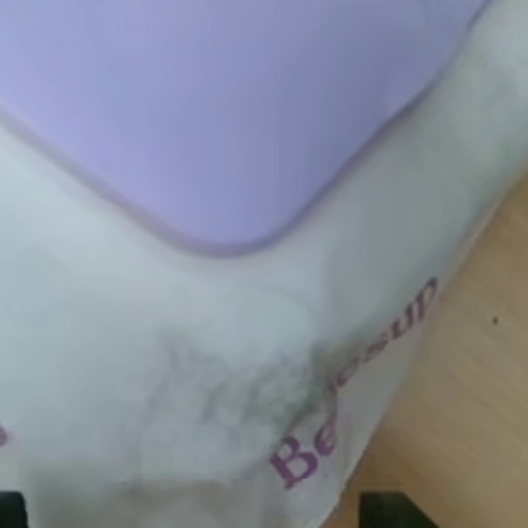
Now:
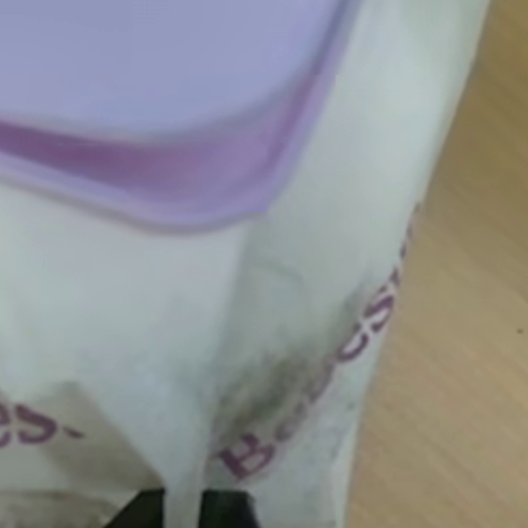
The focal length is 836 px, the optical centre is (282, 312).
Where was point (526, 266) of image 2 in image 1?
[484, 299]
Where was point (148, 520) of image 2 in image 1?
on the gripper
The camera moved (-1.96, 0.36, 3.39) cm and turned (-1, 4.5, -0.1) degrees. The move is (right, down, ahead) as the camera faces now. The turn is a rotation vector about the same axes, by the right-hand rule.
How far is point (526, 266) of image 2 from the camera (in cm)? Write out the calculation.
In image 1: (484, 299)
Lens distortion: small
With the camera's turn undone = (484, 299) rotated by (1, -4.5, 0.1) degrees = (416, 285)
Parallax in x = 416 - 526 = -110 px
Pixels from centre = 416 - 282 = 134 px
Depth = (focal length * move right - pixels from centre * move ahead) / parallax = (836 * (-1.96) - 134 * 3.39) / (-110) = (-1638.56 - 454.26) / (-110) = -2092.82 / (-110) = 19.0 cm
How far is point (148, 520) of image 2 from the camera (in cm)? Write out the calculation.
In image 1: it moves with the camera, so can't triangulate
Depth by eye: about 11.9 cm
